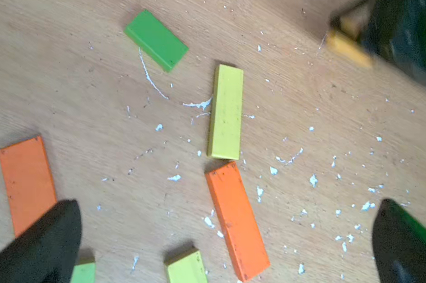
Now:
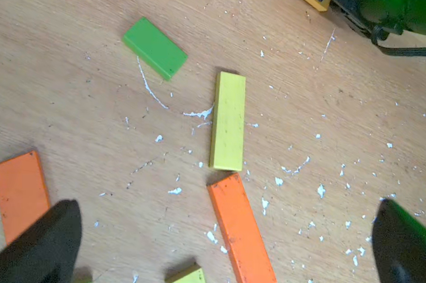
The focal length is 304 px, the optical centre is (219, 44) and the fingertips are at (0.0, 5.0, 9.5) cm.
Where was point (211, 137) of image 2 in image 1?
[209, 127]
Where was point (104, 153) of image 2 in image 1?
[106, 140]
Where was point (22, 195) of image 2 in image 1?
[28, 178]
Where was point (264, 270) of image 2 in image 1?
[258, 254]
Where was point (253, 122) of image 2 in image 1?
[250, 114]
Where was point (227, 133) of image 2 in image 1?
[225, 123]
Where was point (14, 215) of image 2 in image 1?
[20, 198]
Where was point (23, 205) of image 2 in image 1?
[28, 188]
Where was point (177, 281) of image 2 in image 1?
[176, 263]
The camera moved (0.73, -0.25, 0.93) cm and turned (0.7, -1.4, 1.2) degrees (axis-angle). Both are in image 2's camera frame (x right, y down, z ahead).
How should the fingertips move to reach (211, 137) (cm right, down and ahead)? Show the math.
In image 1: (209, 127)
Lens distortion: small
Corrected for the turn = (209, 127) rotated by (-0.7, 1.4, -1.2) degrees = (218, 131)
Parallax in x = 218 - 211 = 7 px, too small to triangulate
Estimated depth: about 29.7 cm
Right of the camera: about -0.8 cm
Down from the camera: about 8.6 cm
From the fingertips = (right, down, depth) - fingertips = (-0.8, 8.6, 29.7) - (0.0, 5.0, 9.5) = (-0.8, 3.6, 20.2) cm
If I closed now, would that point be between the fingertips? no
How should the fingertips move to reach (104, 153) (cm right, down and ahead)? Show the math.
In image 1: (106, 140)
Lens distortion: small
Corrected for the turn = (106, 140) rotated by (-0.7, 1.4, -1.2) degrees = (116, 146)
Parallax in x = 116 - 104 = 12 px
Pixels from centre = 116 - 219 = -103 px
Depth = (focal length * move right - pixels from centre * move ahead) / parallax = (304 * 0.73 - (-103) * 0.93) / 12 = (221.92 - (-95.79)) / 12 = 317.71 / 12 = 26.5 cm
Right of the camera: about -10.0 cm
Down from the camera: about 9.0 cm
From the fingertips = (right, down, depth) - fingertips = (-10.0, 9.0, 26.5) - (0.0, 5.0, 9.5) = (-10.0, 4.0, 17.0) cm
If I closed now, would that point be between the fingertips? no
